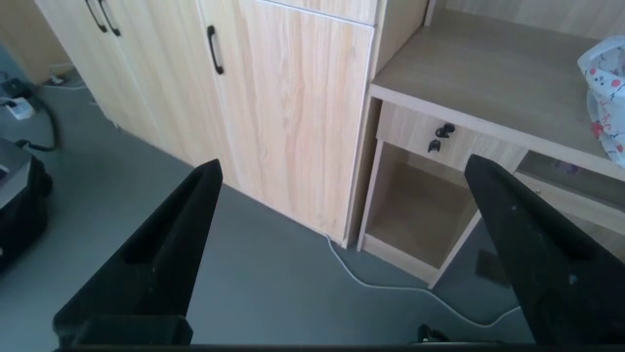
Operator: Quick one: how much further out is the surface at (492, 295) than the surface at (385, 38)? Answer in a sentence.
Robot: Depth-wise, the surface at (492, 295) exceeds the surface at (385, 38) by 0.384 m.
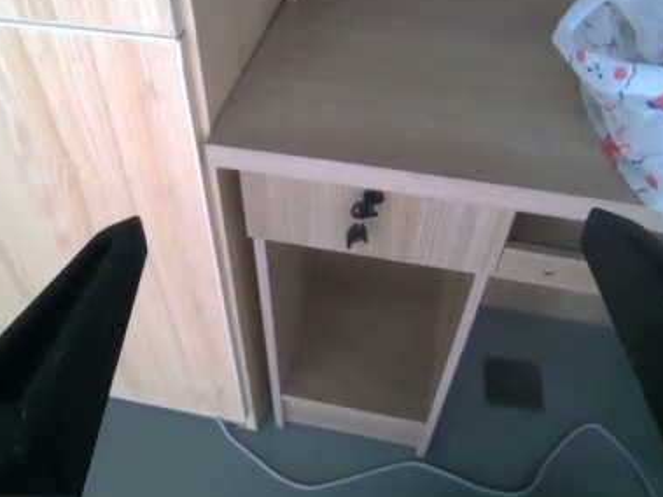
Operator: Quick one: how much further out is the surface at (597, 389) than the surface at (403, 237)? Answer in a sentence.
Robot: Depth-wise, the surface at (597, 389) exceeds the surface at (403, 237) by 0.455 m.
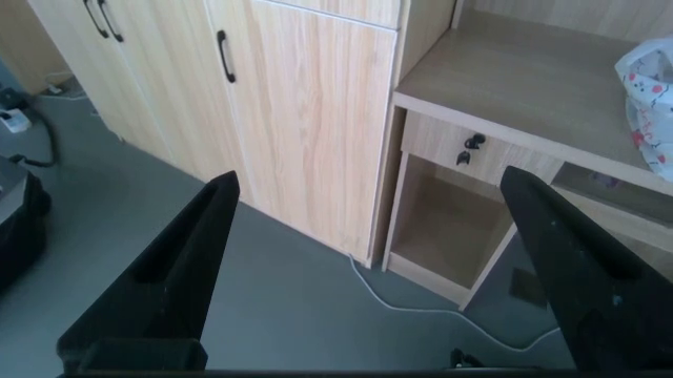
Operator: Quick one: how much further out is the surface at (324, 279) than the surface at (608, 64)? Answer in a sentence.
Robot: Depth-wise, the surface at (324, 279) exceeds the surface at (608, 64) by 0.370 m.
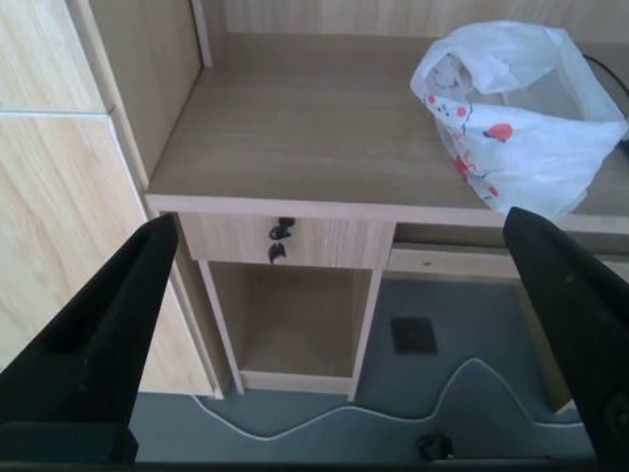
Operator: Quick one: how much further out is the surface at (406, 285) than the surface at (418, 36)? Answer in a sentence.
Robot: Depth-wise, the surface at (406, 285) exceeds the surface at (418, 36) by 0.388 m.
